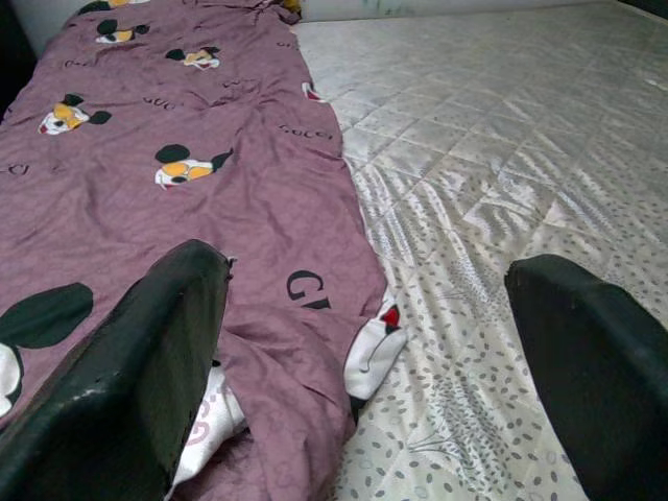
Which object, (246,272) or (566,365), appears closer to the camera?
(566,365)

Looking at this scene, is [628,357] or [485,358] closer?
[628,357]

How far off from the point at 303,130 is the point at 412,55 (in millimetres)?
491

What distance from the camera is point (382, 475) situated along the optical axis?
0.37 meters

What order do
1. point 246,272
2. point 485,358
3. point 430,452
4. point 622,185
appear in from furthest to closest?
point 622,185, point 246,272, point 485,358, point 430,452

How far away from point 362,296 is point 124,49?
940 mm

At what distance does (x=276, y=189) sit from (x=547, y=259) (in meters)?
0.56

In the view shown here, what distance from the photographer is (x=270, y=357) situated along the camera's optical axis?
0.36 m

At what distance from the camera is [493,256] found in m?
0.57

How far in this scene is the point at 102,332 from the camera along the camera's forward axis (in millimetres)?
63

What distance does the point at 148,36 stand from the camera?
1.07m

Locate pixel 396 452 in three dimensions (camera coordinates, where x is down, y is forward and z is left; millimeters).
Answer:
(187, 387, -55)

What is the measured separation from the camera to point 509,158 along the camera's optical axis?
0.74m

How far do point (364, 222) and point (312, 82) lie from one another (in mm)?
504

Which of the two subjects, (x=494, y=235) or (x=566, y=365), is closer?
(x=566, y=365)

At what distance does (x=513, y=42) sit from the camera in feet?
3.83

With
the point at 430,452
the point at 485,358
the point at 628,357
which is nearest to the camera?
the point at 628,357

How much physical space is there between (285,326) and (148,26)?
1.06 meters

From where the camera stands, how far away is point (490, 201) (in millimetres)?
652

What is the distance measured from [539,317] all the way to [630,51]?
1357 mm

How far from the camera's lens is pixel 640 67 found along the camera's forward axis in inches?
40.82

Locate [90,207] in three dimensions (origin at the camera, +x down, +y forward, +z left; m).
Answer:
(-0.059, 0.628, 0.362)

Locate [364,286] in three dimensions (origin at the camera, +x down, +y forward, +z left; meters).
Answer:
(0.045, 0.489, -0.034)
